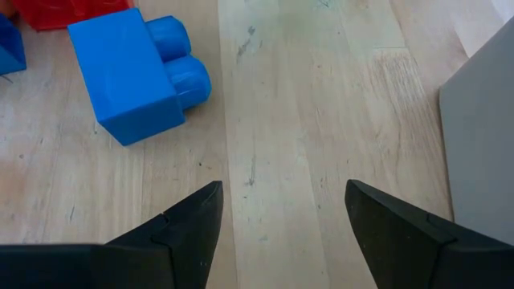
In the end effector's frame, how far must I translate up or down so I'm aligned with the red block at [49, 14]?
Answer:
76 mm up.
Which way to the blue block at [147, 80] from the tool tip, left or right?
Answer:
Left.
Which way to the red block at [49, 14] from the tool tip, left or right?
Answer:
Left.
